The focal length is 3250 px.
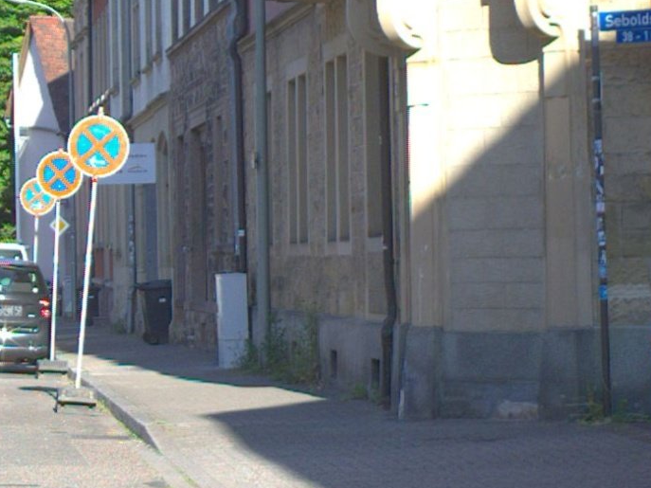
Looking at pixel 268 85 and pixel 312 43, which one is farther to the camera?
pixel 268 85

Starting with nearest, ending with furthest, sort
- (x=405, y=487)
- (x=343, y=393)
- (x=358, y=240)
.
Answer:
1. (x=405, y=487)
2. (x=343, y=393)
3. (x=358, y=240)

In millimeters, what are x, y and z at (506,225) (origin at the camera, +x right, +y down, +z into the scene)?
(1476, -154, 26672)

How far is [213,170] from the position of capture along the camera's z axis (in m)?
50.8

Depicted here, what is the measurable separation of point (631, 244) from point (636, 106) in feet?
3.65

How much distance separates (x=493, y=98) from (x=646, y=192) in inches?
63.1

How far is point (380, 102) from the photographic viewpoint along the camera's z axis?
31.6m

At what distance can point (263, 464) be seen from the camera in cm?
2292

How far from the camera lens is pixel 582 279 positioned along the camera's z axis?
2610cm

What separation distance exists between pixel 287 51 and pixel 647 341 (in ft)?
41.3

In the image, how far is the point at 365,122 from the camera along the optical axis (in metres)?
32.9

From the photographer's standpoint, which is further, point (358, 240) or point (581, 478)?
point (358, 240)

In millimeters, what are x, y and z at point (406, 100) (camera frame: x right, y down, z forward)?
(756, -1335, 30576)

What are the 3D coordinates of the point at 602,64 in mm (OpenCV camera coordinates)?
(2185, -1410, 25971)

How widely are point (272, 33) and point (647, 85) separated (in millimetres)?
15523

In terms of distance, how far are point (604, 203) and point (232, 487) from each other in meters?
6.15

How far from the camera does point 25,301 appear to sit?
43387 millimetres

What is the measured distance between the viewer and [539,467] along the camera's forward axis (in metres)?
21.6

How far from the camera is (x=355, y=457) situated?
912 inches

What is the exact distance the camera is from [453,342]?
26.9 meters

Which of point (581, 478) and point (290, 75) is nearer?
point (581, 478)

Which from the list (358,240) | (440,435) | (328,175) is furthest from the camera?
(328,175)

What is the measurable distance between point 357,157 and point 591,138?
7926 millimetres
